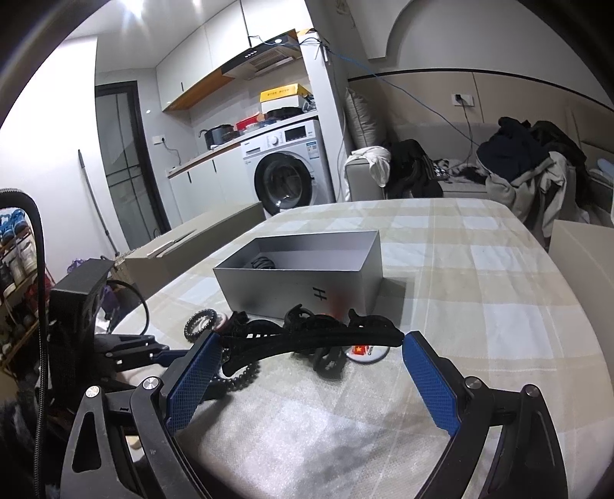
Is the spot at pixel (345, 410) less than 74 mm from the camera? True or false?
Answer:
false
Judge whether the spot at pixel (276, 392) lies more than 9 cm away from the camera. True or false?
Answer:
true
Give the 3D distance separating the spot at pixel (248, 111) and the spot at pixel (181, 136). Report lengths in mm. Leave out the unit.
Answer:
887
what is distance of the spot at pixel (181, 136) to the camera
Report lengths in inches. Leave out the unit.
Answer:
82
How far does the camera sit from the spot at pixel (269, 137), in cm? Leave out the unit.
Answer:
140
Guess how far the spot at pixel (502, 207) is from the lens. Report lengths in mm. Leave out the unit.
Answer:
423
